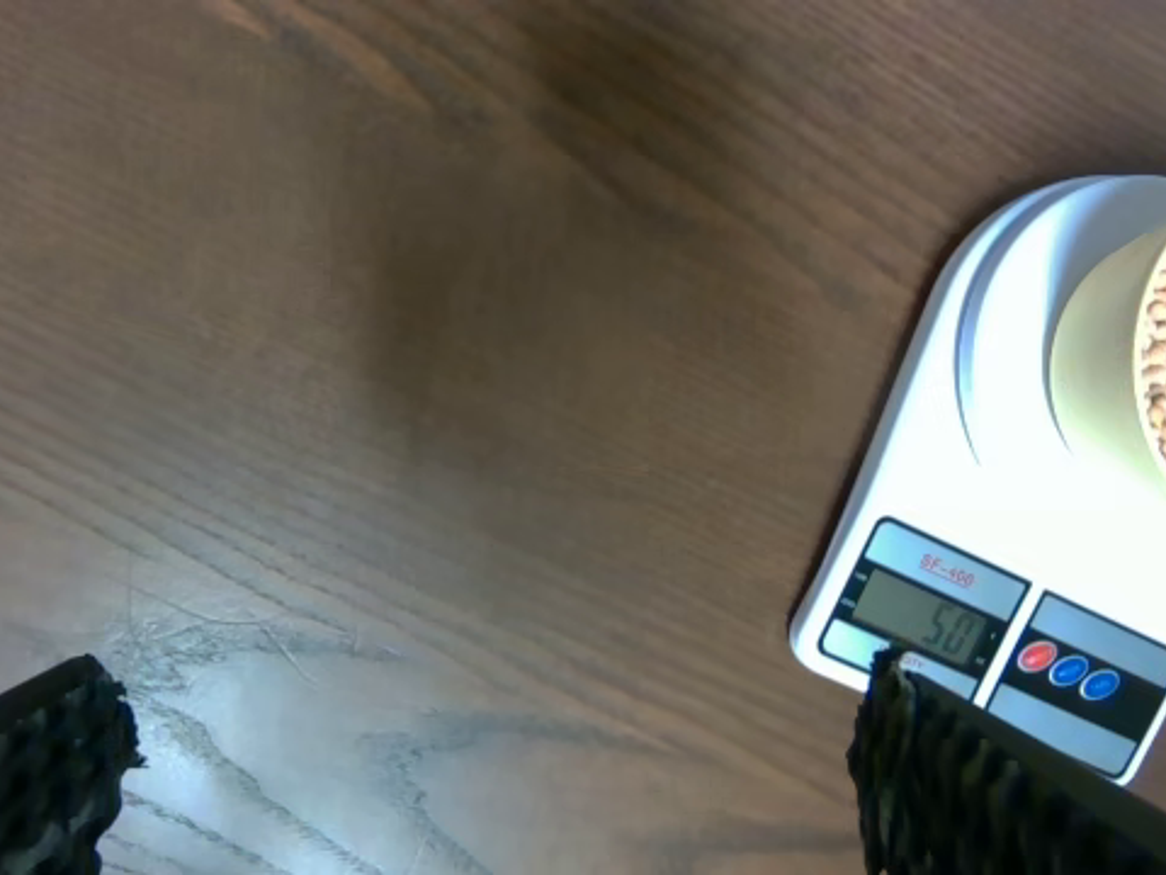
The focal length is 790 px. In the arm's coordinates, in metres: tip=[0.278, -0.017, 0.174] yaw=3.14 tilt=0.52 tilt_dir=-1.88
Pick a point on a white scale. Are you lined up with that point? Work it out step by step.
White scale: at (1009, 562)
Going straight down, the gripper lands at: (405, 557)
Error right in the image ≈ 0.217 m
Error up in the image ≈ -0.003 m
Image right, in the arm's axes = (cos(yaw), sin(yaw)) = (cos(3.14), sin(3.14)) = (-1.000, 0.002)
Image up, in the arm's axes = (-sin(yaw), cos(yaw)) = (-0.002, -1.000)
Move = error right × image right + error up × image up = 0.217 × (-1.000, 0.002) + (-0.003) × (-0.002, -1.000) = (-0.217, 0.003) m
Goal = tip + move = (0.278, -0.017) + (-0.217, 0.003) = (0.061, -0.014) m
Length of the move = √((-0.217)² + 0.003²) = 0.217 m
Lined up (within 0.02 m)? 0.217 ≥ 0.02, so no
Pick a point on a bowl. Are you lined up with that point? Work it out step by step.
Bowl: at (1101, 331)
Going straight down, the gripper lands at: (405, 557)
Error right in the image ≈ 0.211 m
Error up in the image ≈ 0.074 m
Image right, in the arm's axes = (cos(yaw), sin(yaw)) = (cos(3.14), sin(3.14)) = (-1.000, 0.002)
Image up, in the arm's axes = (-sin(yaw), cos(yaw)) = (-0.002, -1.000)
Move = error right × image right + error up × image up = 0.211 × (-1.000, 0.002) + 0.074 × (-0.002, -1.000) = (-0.211, -0.074) m
Goal = tip + move = (0.278, -0.017) + (-0.211, -0.074) = (0.067, -0.091) m
Length of the move = √((-0.211)² + (-0.074)²) = 0.224 m
Lined up (within 0.02 m)? 0.224 ≥ 0.02, so no
